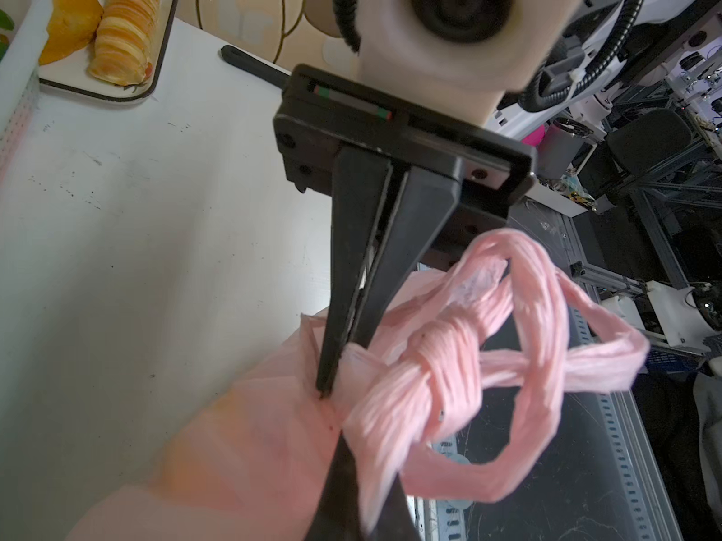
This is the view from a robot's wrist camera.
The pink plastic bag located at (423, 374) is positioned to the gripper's right.
